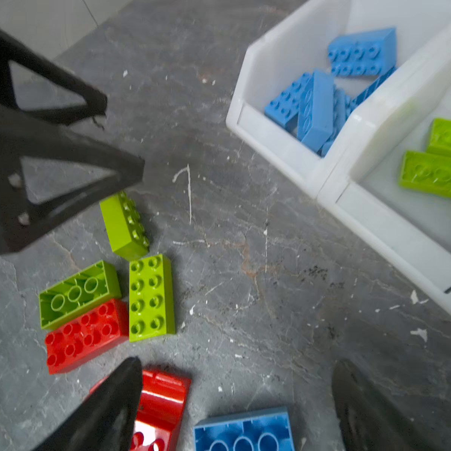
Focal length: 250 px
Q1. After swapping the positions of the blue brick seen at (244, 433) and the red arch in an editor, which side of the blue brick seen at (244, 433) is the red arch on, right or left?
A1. right

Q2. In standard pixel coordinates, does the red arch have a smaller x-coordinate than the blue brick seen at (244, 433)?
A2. yes

